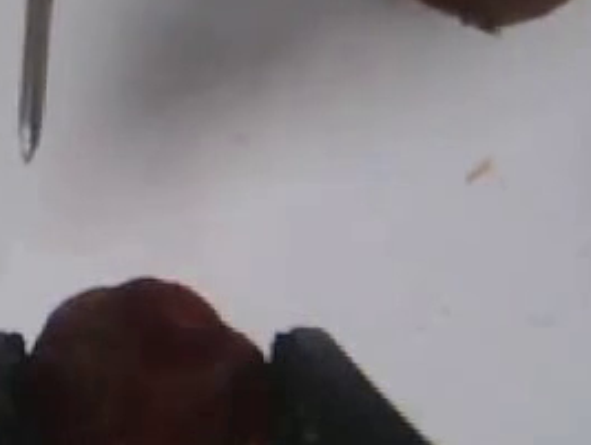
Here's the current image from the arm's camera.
The camera is separated from pixel (251, 189) by fifteen centimetres.
The distance between the lens and pixel (572, 379) is eighteen centimetres.
Seen from the camera, pixel (58, 140) lies at a depth of fourteen centimetres.
